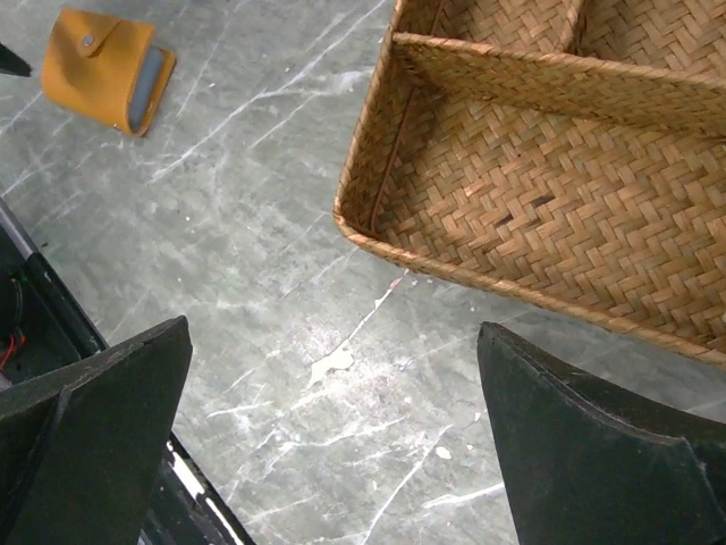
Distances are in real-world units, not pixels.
Operator: Any idea how far the spot at pixel (533, 453) is from the spot at pixel (365, 89)?
Robot: That's roughly 260 millimeters.
Operator: Depth-wise, how much farther is the spot at pixel (85, 80) than the spot at pixel (373, 470)?
Robot: Roughly 76 millimeters.
Operator: Find the distance between the spot at pixel (368, 472) and the spot at pixel (85, 80).
Robot: About 349 millimeters, straight-line.
Operator: For this image, determine the depth of the spot at pixel (365, 89).
Robot: Its depth is about 311 millimeters.
Operator: What's the straight distance from the spot at pixel (373, 470) over to the spot at pixel (598, 211)?
Robot: It comes to 191 millimeters.
Operator: Is the distance from the camera to the spot at pixel (598, 211) smaller than the distance from the camera to the spot at pixel (533, 453)? Answer yes or no.
Robot: No
Operator: From where this photo was taken, how far away is the spot at pixel (368, 472)?
Robot: Roughly 291 millimeters from the viewpoint.
Operator: What's the camera's distance to the spot at pixel (550, 290)?
Robot: It's about 262 millimeters away.
